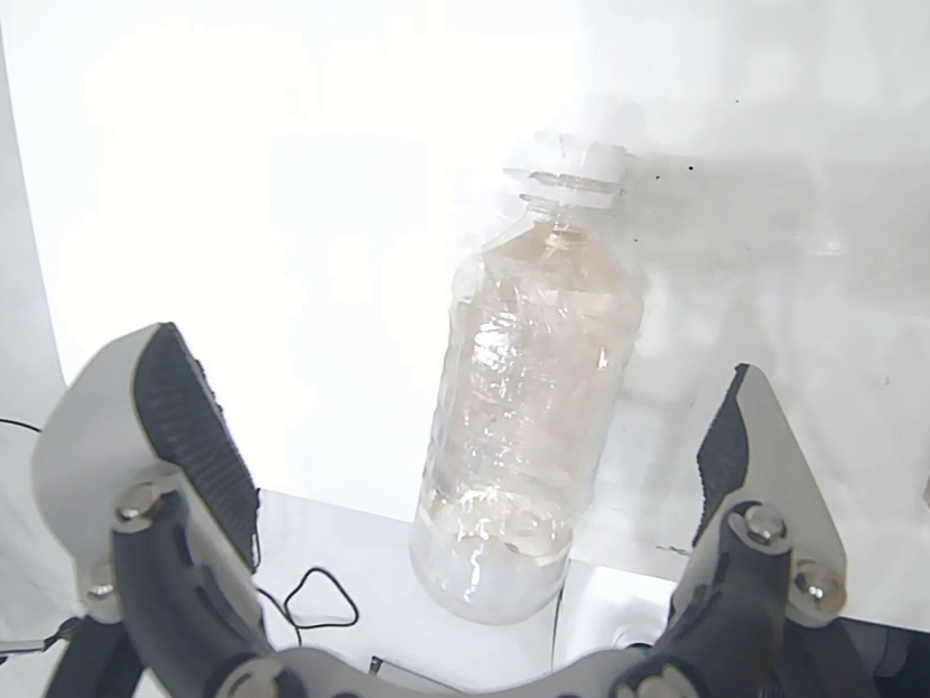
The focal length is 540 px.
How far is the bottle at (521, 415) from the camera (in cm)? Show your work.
Physical size ≈ 17.5 cm
Opposite edges: (477, 621), (582, 141)
Apparent size = sqrt((582 - 477)^2 + (621 - 141)^2) = 491 px
Distance from the camera = focal length * physical size / apparent size = 540 * 17.5 / 491 = 19.2 cm
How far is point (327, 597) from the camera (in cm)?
118.1
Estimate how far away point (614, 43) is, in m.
0.186
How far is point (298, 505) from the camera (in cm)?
111.1
